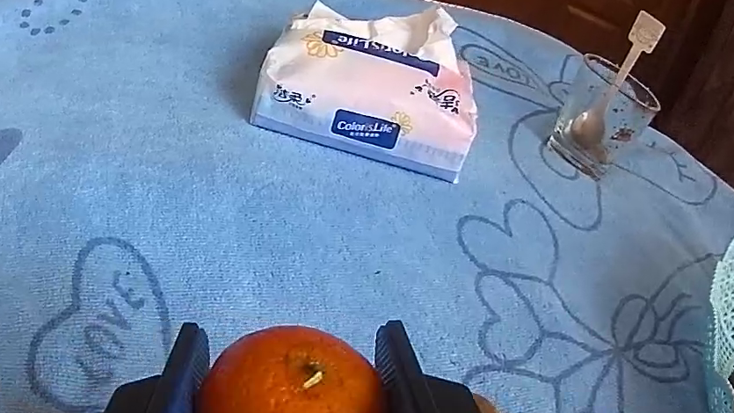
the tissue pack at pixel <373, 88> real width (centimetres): 12.1
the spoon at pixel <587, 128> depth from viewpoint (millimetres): 356
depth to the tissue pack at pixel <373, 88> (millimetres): 292
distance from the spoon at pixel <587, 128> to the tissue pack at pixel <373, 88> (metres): 0.186
